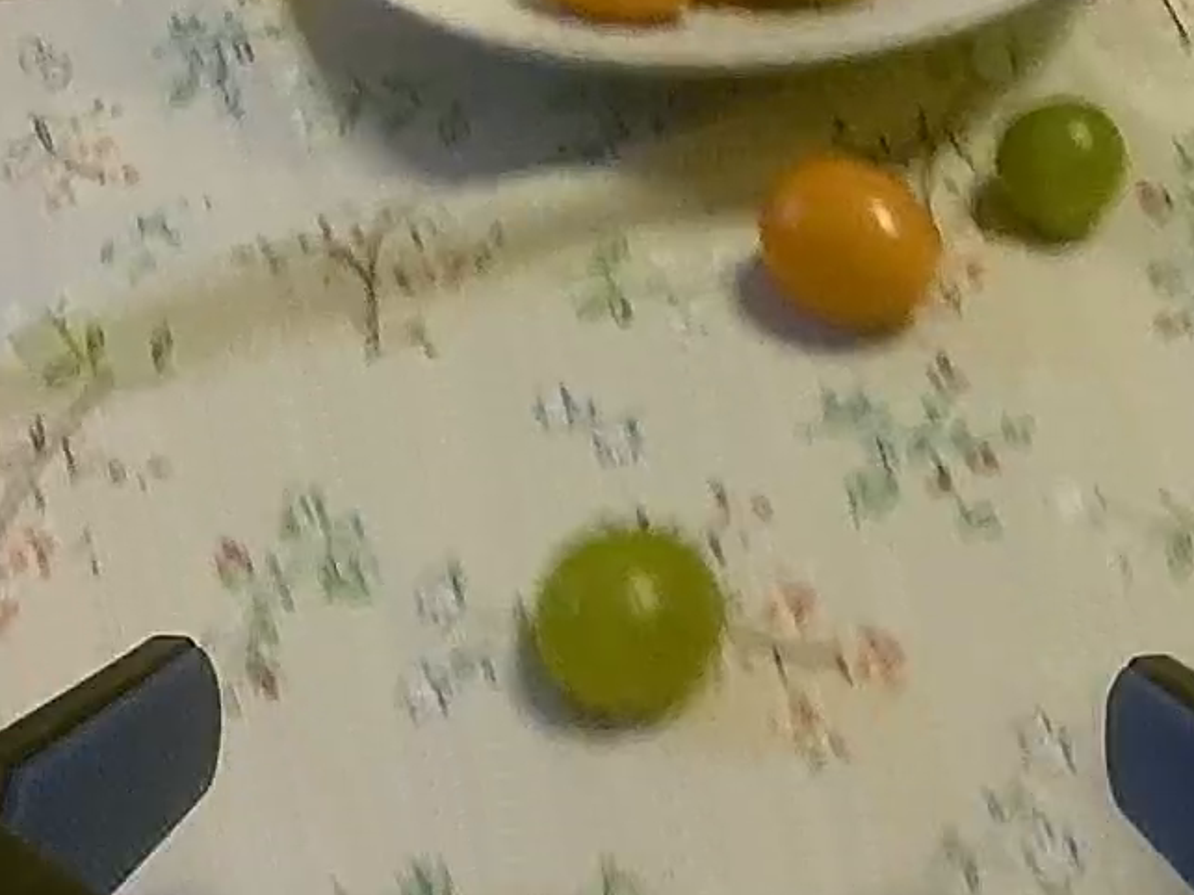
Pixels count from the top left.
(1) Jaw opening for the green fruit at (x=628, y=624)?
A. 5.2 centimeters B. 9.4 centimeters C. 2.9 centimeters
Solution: C.
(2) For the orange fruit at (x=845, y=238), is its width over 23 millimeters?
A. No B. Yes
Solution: B.
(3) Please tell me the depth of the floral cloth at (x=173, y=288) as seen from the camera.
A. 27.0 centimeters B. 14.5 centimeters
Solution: A.
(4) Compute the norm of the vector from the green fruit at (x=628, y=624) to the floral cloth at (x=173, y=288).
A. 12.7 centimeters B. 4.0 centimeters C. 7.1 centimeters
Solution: A.
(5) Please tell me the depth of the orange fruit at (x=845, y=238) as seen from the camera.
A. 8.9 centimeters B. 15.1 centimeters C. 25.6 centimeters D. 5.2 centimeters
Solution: C.
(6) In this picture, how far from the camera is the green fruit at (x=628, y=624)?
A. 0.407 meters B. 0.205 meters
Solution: B.
